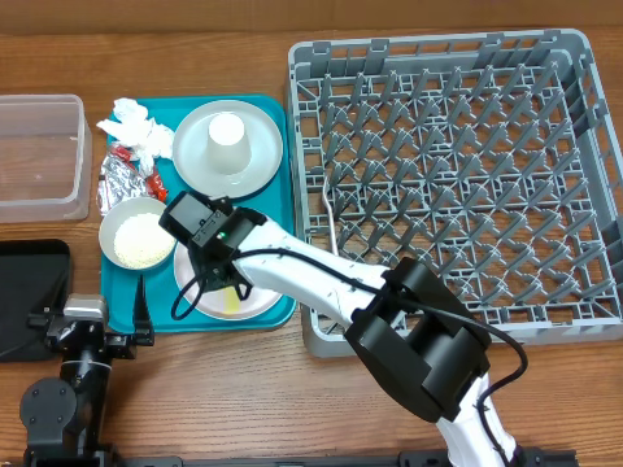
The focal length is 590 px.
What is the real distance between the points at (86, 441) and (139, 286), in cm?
18.9
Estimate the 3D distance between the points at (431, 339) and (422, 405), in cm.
5.8
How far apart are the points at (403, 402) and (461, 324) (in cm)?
9.0
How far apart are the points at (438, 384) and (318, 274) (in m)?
0.14
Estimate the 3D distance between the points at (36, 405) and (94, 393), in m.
0.09
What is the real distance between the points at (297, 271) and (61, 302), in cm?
34.7
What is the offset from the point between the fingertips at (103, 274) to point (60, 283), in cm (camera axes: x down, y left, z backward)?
1.0, 4.9, 1.8
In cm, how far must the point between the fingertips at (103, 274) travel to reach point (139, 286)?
5.5
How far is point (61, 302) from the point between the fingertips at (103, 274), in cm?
6.3
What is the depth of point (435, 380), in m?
0.50
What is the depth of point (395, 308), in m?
0.53
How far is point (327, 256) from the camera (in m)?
0.56
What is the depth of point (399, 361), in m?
0.49
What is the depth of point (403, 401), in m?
0.53
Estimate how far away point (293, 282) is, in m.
0.56
